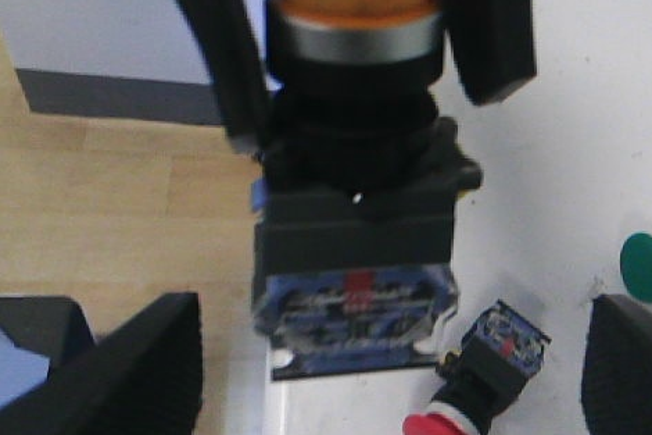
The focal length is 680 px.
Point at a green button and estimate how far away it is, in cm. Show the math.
Pixel: (645, 264)
Edge pixels: (646, 234), (646, 300)
Apparent size = 300 − 234 = 66 px
Physical size ≈ 3.6 cm
Distance = focal length × physical size ÷ apparent size = 680 × 3.6 ÷ 66 = 37.1 cm
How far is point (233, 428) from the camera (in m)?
1.01
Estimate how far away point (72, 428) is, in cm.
7.3
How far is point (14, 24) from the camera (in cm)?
102.1
